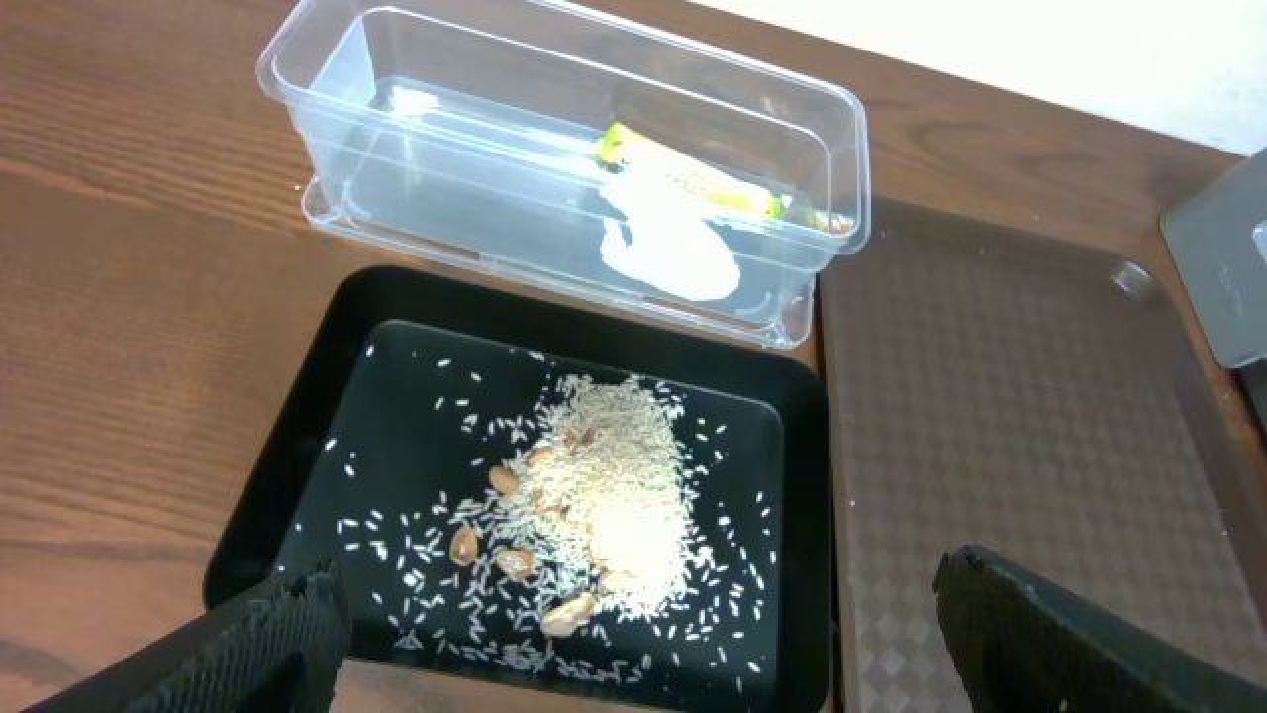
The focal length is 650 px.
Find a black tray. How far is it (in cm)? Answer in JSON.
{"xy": [406, 313], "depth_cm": 36.6}
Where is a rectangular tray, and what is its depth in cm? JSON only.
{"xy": [1036, 444], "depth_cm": 42.2}
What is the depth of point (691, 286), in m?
0.396
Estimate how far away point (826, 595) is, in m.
0.325
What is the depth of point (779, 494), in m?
0.369
